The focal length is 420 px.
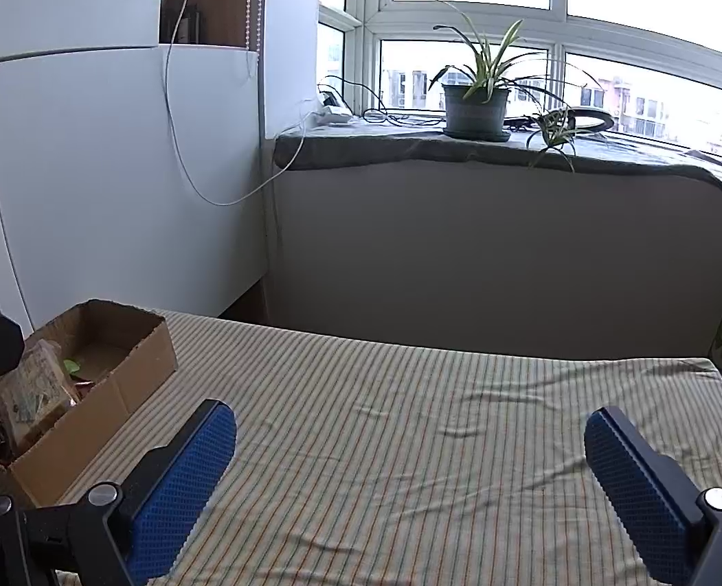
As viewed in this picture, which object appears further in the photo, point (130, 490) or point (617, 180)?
point (617, 180)

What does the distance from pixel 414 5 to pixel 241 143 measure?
95.7cm

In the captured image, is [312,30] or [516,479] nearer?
[516,479]

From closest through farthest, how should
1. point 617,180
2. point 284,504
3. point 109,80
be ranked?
point 284,504
point 109,80
point 617,180

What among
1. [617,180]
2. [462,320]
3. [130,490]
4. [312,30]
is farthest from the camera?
[312,30]

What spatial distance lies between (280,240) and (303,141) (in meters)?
0.237

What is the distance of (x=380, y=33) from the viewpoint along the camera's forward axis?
1.337 meters

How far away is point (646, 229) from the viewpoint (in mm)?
694

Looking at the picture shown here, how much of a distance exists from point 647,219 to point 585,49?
2.885 feet

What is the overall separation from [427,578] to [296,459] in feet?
0.500

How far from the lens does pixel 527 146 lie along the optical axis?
72.9 centimetres

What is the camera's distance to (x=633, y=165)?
0.655m

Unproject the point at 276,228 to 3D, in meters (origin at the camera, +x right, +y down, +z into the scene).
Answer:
(-0.194, -0.147, 0.947)

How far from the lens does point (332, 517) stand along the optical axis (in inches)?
11.23

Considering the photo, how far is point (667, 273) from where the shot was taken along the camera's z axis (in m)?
0.715

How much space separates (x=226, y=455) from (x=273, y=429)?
286 millimetres

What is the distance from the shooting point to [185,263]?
706 millimetres

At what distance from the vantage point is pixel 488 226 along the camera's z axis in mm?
792

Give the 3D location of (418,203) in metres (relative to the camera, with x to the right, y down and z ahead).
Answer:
(0.112, -0.177, 0.818)

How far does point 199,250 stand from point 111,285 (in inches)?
8.71

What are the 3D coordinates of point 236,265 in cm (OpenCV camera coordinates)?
(-26.2, -5.6, 86.5)

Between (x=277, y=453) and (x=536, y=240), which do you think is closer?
(x=277, y=453)

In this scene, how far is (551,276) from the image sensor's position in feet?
2.603
